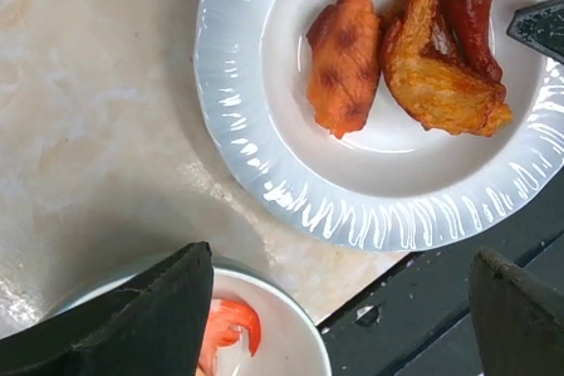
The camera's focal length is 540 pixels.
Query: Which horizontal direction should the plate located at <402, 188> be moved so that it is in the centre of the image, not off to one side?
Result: left
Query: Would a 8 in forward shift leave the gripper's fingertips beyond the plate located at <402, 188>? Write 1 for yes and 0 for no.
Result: 1
